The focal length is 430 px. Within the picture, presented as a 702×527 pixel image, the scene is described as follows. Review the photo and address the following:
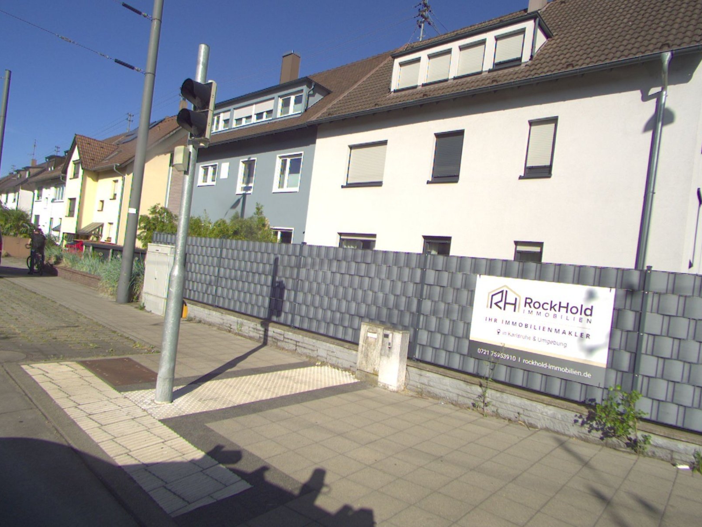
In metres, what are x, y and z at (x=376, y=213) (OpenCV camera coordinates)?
(0.80, -1.54, 13.95)

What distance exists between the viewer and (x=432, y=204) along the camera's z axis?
41.4 ft

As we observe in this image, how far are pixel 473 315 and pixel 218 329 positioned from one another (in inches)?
219

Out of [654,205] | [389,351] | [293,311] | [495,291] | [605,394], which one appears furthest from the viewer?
[654,205]

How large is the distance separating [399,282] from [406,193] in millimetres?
7438

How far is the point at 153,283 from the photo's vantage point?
33.0 ft

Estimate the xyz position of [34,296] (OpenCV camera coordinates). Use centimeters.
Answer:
(-826, 83, 1103)

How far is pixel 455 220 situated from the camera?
12071 mm

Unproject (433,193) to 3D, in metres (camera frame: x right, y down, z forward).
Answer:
(2.39, -1.94, 12.67)

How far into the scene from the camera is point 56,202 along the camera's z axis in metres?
38.0

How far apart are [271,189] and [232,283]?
9.53 meters

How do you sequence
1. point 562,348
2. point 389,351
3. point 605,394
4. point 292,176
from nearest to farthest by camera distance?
point 605,394 → point 562,348 → point 389,351 → point 292,176

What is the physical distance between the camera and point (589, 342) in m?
4.70

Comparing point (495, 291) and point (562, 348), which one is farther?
point (495, 291)

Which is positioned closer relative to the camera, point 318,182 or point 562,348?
point 562,348

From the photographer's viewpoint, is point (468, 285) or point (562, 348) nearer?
point (562, 348)

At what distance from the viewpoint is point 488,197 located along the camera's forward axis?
38.0 ft

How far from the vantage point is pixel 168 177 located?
23.8 m

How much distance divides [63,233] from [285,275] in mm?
31569

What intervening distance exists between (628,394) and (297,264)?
5107 mm

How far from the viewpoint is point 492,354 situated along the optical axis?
5284 millimetres

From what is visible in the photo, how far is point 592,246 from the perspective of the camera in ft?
32.4

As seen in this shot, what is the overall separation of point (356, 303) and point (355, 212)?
26.7 feet
